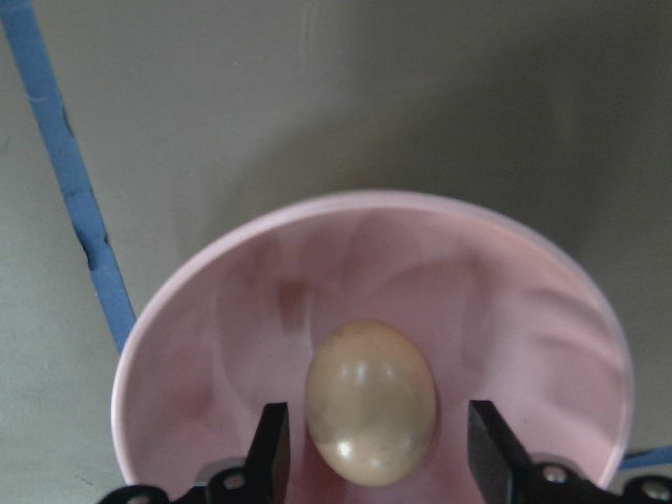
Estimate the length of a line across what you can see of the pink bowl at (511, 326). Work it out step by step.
True size ≈ 12.2 cm
Opposite edges: (126, 347), (626, 347)
Size in the image = 626 - 126 = 500 px
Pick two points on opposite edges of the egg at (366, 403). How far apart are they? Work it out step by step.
True size ≈ 4.0 cm
Opposite edges: (306, 403), (435, 403)
Size in the image = 435 - 306 = 129 px
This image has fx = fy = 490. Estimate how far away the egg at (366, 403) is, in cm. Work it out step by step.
Distance from the camera = focal length × true size / size in the image = 490 × 4.0 / 129 = 15.2 cm
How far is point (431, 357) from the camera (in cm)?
17.4
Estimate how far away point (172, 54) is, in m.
0.143
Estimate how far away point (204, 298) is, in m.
0.137
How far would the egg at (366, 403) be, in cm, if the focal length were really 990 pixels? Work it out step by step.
Distance from the camera = focal length × true size / size in the image = 990 × 4.0 / 129 = 30.7 cm
